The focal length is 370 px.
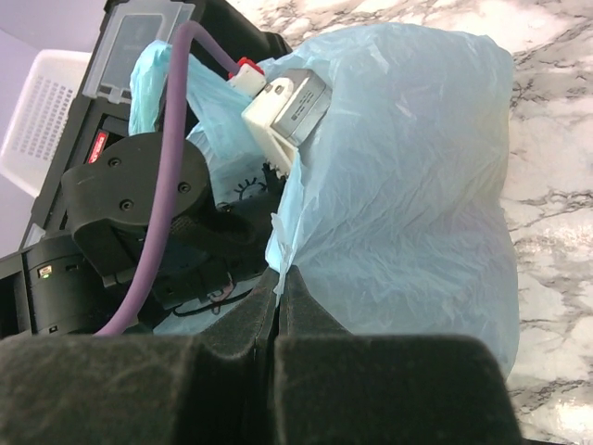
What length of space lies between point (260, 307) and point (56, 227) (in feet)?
1.176

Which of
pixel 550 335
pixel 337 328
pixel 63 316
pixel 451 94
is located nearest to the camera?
pixel 337 328

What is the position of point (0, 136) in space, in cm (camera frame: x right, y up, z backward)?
(-63.4, 18.6, -76.3)

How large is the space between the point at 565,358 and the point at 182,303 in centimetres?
31.4

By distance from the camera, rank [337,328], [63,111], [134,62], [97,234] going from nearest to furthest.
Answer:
1. [337,328]
2. [97,234]
3. [134,62]
4. [63,111]

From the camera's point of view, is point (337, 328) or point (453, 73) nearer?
point (337, 328)

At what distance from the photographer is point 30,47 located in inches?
32.81

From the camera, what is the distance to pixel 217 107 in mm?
197

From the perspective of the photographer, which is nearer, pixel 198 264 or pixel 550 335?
pixel 198 264

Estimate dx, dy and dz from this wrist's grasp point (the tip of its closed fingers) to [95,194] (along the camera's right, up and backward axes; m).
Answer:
(-0.087, 0.034, -0.017)

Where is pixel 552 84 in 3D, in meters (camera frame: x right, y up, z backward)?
(0.244, 0.134, -0.346)

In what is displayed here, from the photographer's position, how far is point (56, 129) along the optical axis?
790 mm

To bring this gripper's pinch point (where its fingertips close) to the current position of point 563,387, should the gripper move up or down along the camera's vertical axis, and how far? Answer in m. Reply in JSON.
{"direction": "down", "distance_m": 0.116}

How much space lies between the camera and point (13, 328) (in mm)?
202

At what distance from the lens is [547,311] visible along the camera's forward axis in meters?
0.316

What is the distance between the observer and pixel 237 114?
203 millimetres

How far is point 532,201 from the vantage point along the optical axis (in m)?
0.337

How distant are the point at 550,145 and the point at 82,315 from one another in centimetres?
40.2

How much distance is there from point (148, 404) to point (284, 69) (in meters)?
0.200

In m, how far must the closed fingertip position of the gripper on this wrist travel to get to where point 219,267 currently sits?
0.086

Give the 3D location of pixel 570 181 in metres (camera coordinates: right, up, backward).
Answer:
(0.245, 0.039, -0.324)

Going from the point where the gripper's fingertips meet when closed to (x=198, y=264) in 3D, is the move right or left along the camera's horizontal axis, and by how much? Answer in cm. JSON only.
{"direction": "left", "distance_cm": 5.3}

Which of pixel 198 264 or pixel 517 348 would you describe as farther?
pixel 517 348

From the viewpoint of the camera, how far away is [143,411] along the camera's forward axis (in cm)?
3.0

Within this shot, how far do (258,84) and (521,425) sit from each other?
20.1cm

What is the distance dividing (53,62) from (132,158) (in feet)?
2.430

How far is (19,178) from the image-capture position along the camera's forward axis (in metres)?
0.688
